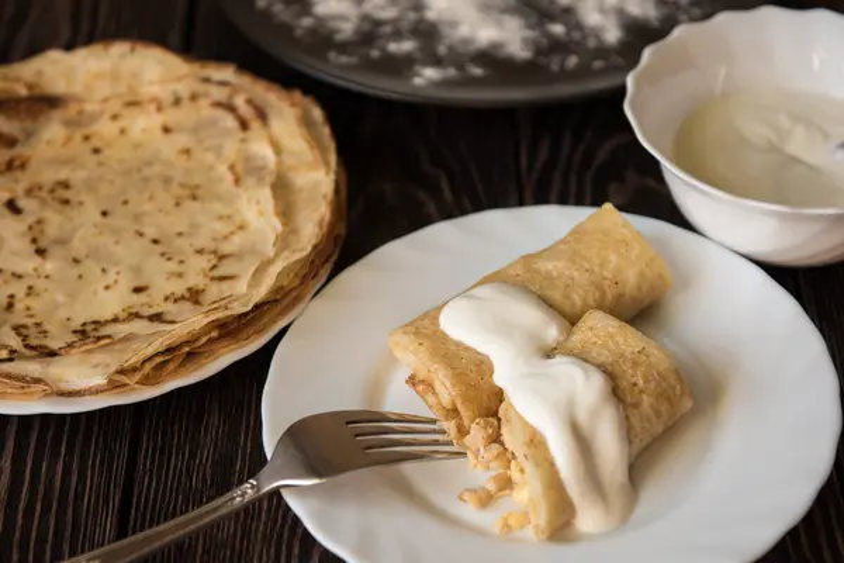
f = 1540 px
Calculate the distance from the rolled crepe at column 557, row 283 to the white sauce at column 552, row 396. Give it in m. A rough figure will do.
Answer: 0.08
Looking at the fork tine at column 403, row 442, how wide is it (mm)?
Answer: 3
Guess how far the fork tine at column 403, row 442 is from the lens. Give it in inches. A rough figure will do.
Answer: 22
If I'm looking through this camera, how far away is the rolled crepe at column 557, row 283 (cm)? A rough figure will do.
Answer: 60
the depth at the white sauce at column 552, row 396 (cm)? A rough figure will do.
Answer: 54
